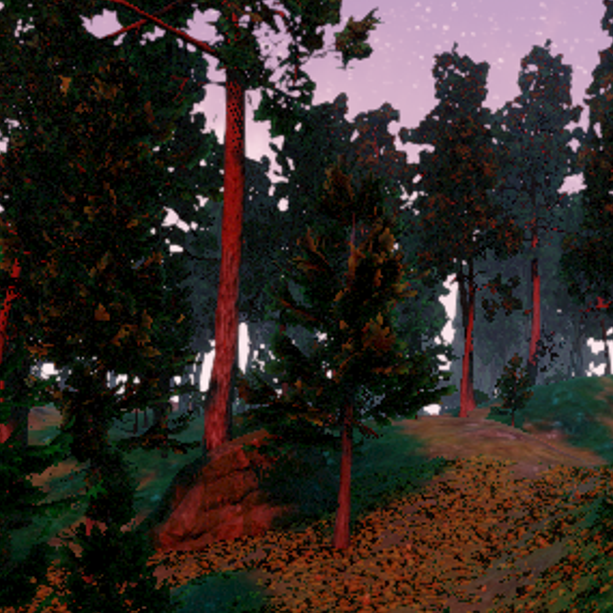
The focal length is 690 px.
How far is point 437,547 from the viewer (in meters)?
27.0

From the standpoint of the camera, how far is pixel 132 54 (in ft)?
157

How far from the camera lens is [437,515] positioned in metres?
30.3

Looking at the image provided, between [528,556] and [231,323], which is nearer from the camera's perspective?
[528,556]

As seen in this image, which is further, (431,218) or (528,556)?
(431,218)

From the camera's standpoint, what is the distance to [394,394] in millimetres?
30058

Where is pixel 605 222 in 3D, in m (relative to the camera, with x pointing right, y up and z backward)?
(19.12, 5.09, -44.16)

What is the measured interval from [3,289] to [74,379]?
7498 mm

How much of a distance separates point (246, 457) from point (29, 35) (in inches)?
938

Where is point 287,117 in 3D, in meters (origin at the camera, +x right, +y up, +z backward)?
(-0.78, 9.06, -37.41)

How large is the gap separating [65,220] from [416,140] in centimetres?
4644

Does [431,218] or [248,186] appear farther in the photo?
[248,186]

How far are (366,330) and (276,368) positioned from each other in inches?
222

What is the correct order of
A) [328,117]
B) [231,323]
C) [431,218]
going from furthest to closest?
[328,117], [431,218], [231,323]

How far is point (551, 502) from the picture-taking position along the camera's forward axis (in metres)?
29.3

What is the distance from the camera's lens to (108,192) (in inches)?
1322

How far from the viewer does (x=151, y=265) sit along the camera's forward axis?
33.4 metres

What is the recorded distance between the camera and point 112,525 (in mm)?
17188

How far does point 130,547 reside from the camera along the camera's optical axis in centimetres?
1733

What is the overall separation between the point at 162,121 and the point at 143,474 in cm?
3285

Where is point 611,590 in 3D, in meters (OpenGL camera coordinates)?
(7.37, -6.81, -15.04)

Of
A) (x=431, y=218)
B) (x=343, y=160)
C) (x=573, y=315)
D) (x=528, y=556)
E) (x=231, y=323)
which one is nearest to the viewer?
(x=528, y=556)

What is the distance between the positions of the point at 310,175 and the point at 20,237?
3255 centimetres
